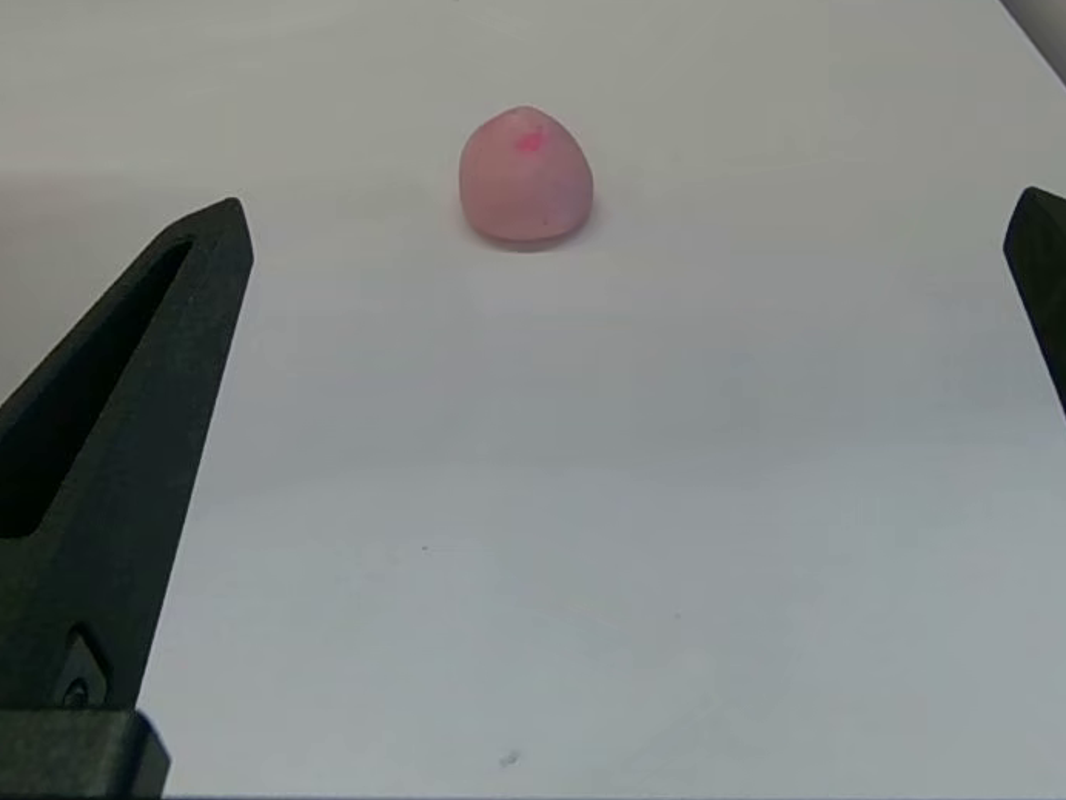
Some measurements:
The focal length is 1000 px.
Q1. Width across the peach, please. (Unit: centimeters)
A1. 5.6 centimeters

Q2. Work out how far the peach is from the camera's viewpoint. (Unit: centimeters)
A2. 40.3 centimeters

